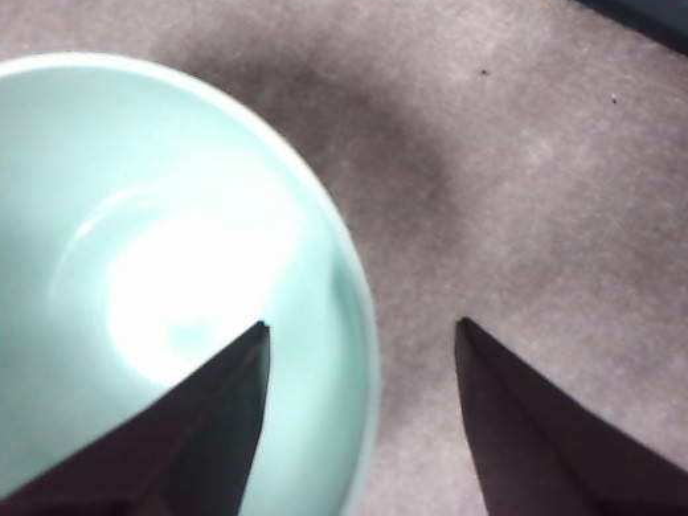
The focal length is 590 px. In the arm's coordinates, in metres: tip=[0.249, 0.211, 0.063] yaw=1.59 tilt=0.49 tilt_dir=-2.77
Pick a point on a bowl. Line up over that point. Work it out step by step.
Bowl: at (125, 278)
Spot straight below the gripper: (364, 340)
Error right in the image: about -0.073 m
Error up in the image: about 0.009 m
Image right, in the arm's axes = (cos(yaw), sin(yaw)) = (cos(1.59), sin(1.59)) = (-0.019, 1.000)
Image up, in the arm's axes = (-sin(yaw), cos(yaw)) = (-1.000, -0.019)
Move = error right * image right + error up * image up = -0.073 * (-0.019, 1.000) + 0.009 * (-1.000, -0.019) = (-0.008, -0.073) m
New position = tip + move = (0.249, 0.211) + (-0.008, -0.073) = (0.241, 0.138) m
Length of the move = sqrt((-0.008)^2 + (-0.073)^2) = 0.073 m
Lined up before moving (within 0.02 m)? 0.073 >= 0.02, so no
